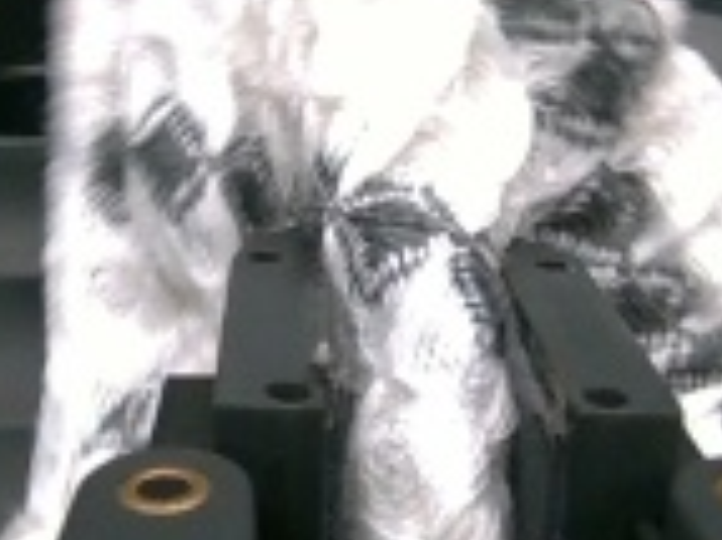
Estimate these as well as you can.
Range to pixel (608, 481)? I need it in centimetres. 8 cm
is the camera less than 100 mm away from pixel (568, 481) yes
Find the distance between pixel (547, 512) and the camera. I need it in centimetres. 8 cm
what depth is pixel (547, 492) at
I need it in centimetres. 8 cm
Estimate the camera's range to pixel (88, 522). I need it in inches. 3 in
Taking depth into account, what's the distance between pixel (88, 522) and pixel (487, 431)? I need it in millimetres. 33 mm
